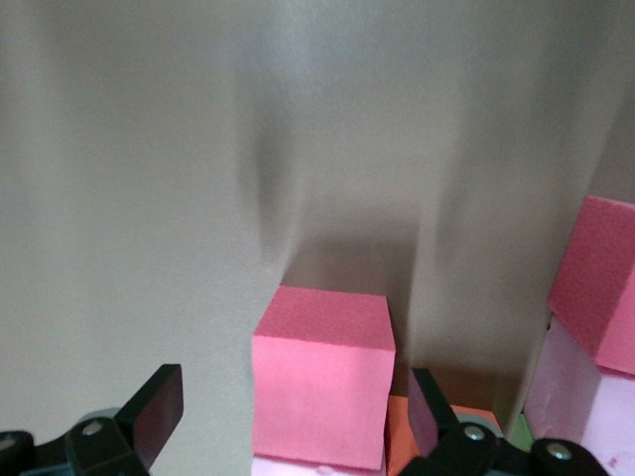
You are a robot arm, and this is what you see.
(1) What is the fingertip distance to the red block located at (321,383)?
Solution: 1.4 cm
